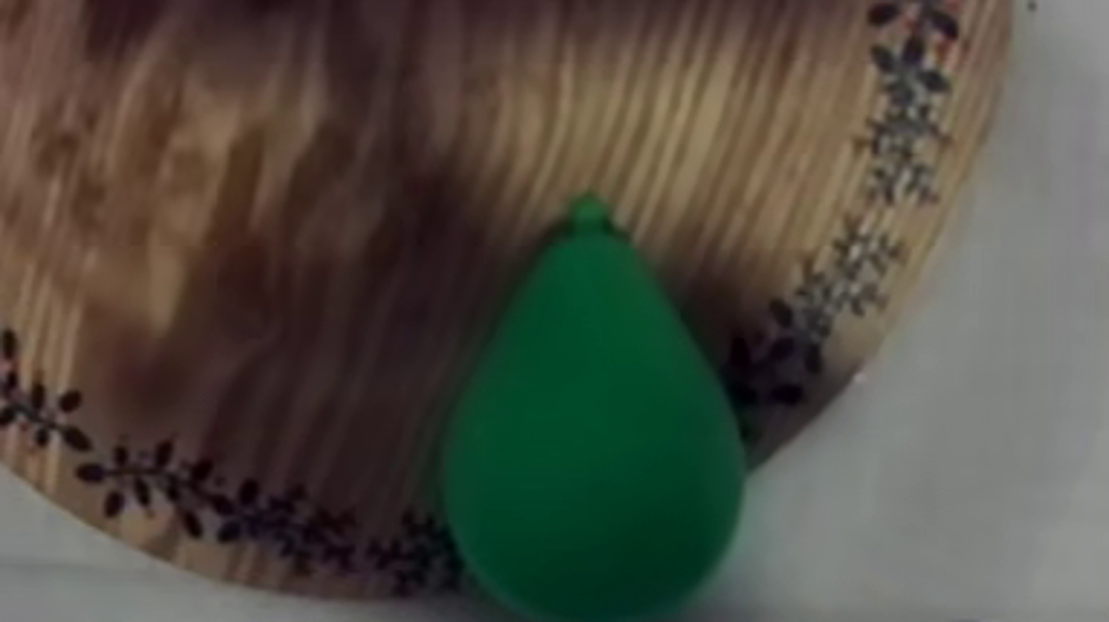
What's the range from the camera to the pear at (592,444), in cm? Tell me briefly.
The pear at (592,444) appears at a camera distance of 20 cm.
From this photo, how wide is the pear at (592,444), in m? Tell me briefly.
The pear at (592,444) has a width of 0.06 m.
